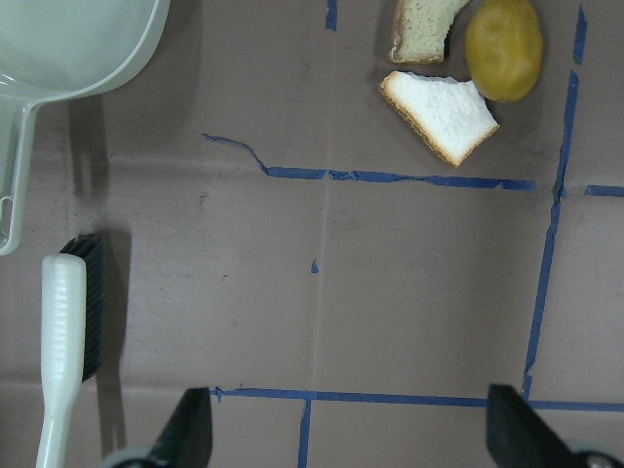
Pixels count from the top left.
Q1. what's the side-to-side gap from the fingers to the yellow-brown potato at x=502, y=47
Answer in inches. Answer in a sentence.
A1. The horizontal offset in the image from the tool tip to the yellow-brown potato at x=502, y=47 is 5.8 in to the right.

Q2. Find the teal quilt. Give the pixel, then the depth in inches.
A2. This photo doesn't show any teal quilt.

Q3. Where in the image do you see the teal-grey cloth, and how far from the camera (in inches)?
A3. This photo doesn't show any teal-grey cloth.

